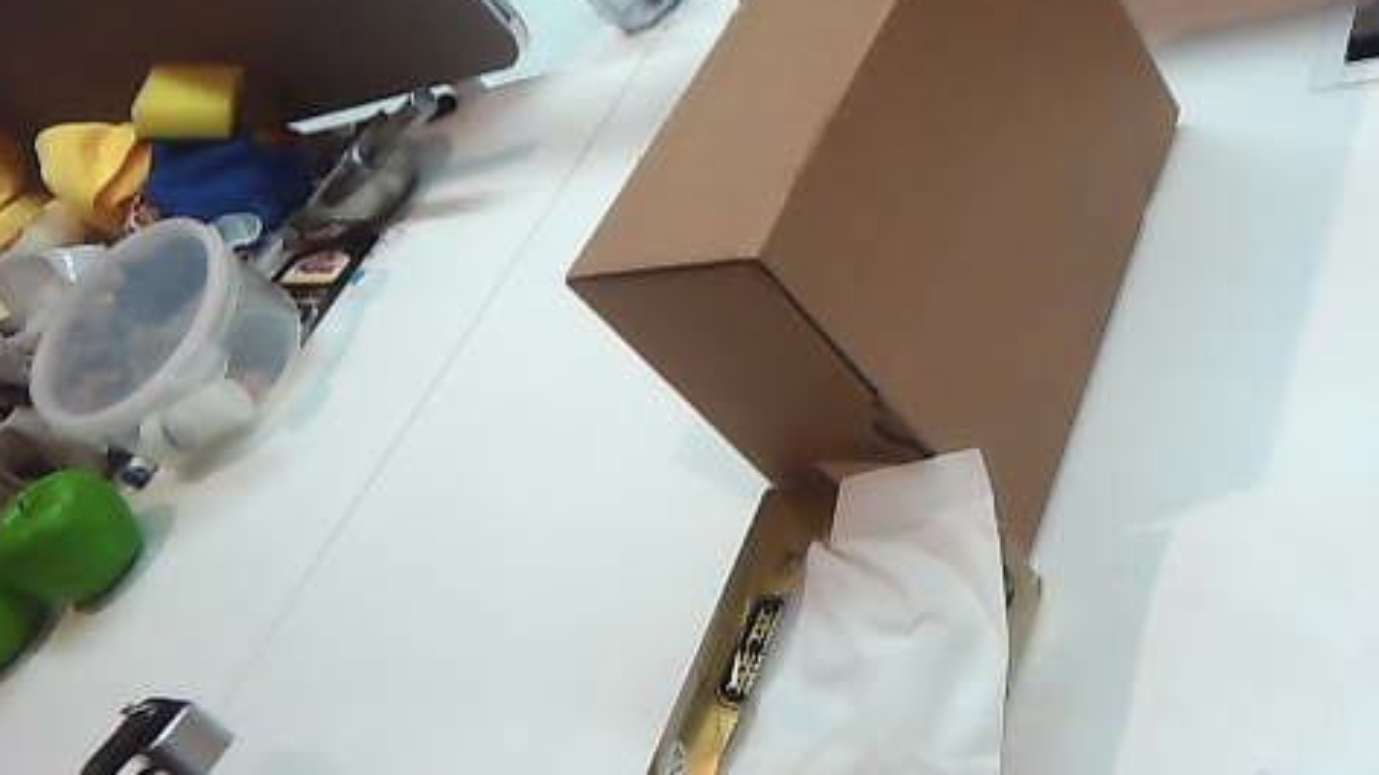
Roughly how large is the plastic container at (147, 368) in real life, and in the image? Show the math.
Physical size ≈ 15.5 cm
Edges: (82, 442), (241, 260)
Size in the image = √((241 − 82)² + (442 − 260)²) = 242 px
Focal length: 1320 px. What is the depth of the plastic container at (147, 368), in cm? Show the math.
Depth = focal length × physical size ÷ size in the image = 1320 × 15.5 ÷ 242 = 84.5 cm
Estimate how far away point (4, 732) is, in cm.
79.7
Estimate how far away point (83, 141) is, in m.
1.182
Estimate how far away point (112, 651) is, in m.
0.794
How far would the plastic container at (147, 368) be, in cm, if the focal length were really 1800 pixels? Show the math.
Depth = focal length × physical size ÷ size in the image = 1800 × 15.5 ÷ 242 = 115.3 cm
